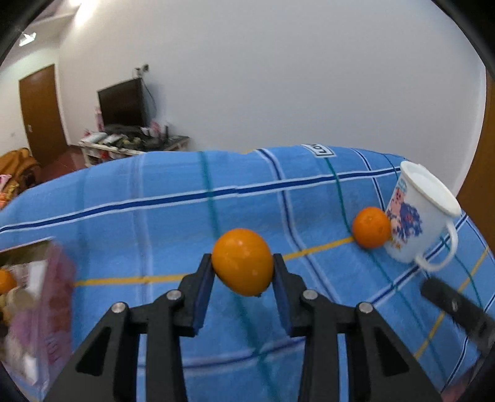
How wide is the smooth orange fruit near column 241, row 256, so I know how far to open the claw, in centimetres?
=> 3.9cm
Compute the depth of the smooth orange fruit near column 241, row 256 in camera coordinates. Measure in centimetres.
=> 9.9cm
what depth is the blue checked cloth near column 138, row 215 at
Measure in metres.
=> 0.176m
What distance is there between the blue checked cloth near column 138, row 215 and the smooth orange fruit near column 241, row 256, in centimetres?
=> 13.4cm
